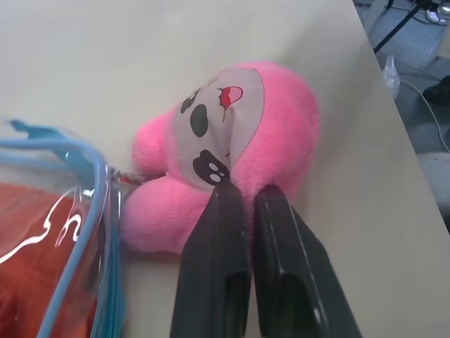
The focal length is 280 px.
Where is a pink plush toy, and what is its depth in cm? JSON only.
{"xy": [246, 129], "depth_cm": 9.0}
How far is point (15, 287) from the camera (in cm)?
9.8
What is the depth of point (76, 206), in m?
0.115
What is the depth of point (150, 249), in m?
0.116
